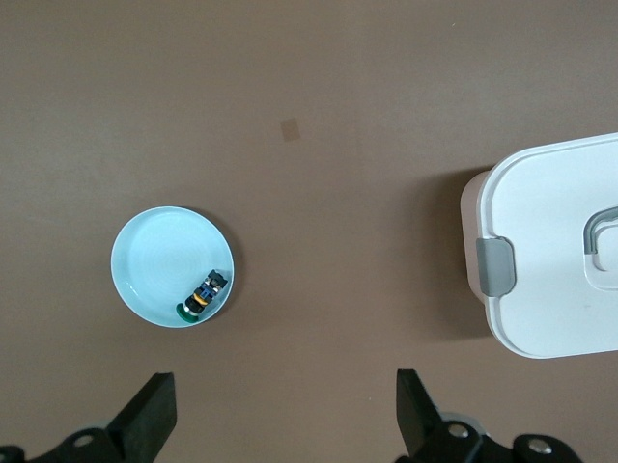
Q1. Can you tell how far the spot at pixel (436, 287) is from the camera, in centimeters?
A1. Looks like 56.4 cm.

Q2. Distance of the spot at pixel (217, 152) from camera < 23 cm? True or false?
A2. False.

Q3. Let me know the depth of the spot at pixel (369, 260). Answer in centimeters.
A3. Its depth is about 56.1 cm.

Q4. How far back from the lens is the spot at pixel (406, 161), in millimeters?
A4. About 537 mm.

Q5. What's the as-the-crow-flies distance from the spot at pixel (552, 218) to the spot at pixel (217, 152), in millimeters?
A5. The distance is about 431 mm.

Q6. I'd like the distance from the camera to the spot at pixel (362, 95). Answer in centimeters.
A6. Somewhere near 52.5 cm.

